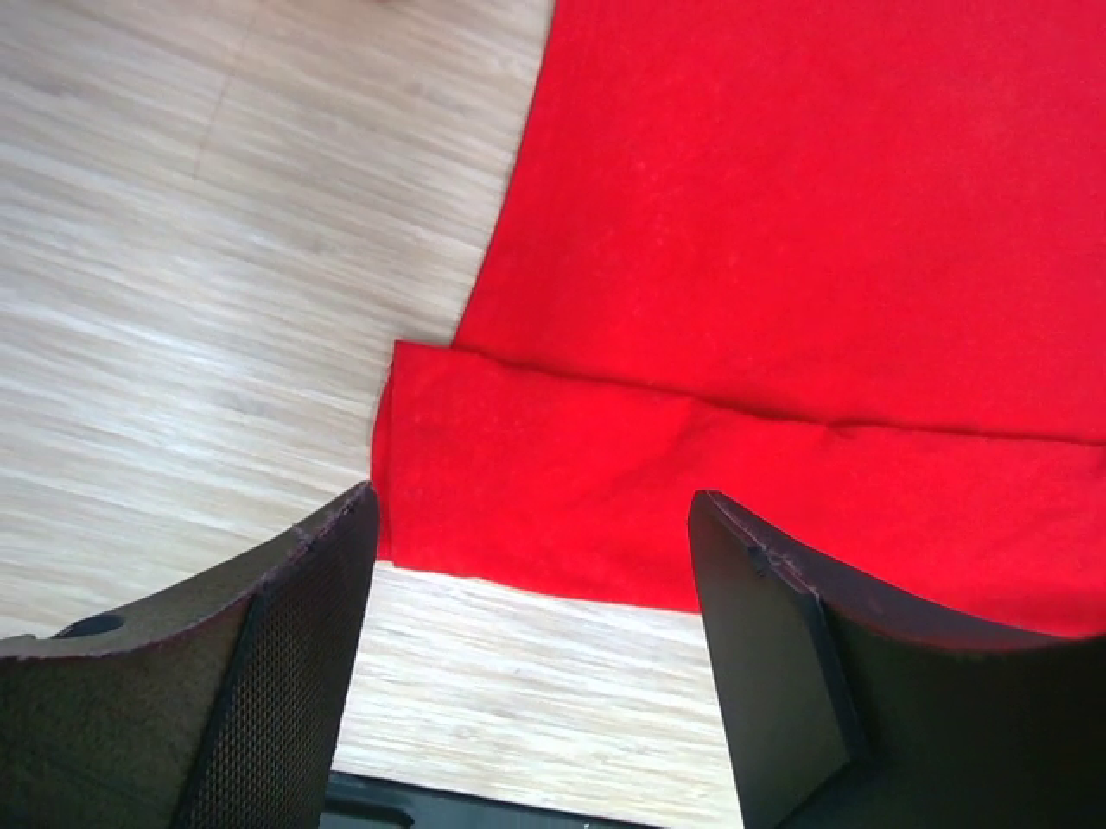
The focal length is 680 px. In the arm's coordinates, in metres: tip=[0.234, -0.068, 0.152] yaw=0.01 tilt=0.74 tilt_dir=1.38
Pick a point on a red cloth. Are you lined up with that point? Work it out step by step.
Red cloth: at (792, 277)
Spot straight below the gripper: (485, 412)
Gap right in the image: about 0.135 m
Gap up in the image: about 0.057 m
Image right, in the arm's axes = (cos(yaw), sin(yaw)) = (cos(0.01), sin(0.01)) = (1.000, 0.010)
Image up, in the arm's axes = (-sin(yaw), cos(yaw)) = (-0.010, 1.000)
Move = gap right * image right + gap up * image up = 0.135 * (1.000, 0.010) + 0.057 * (-0.010, 1.000) = (0.134, 0.058) m
Target = tip + move = (0.234, -0.068) + (0.134, 0.058) = (0.368, -0.010) m
Distance to move = sqrt(0.134^2 + 0.058^2) = 0.146 m
Lined up (within 0.02 m)? 0.146 >= 0.02, so no
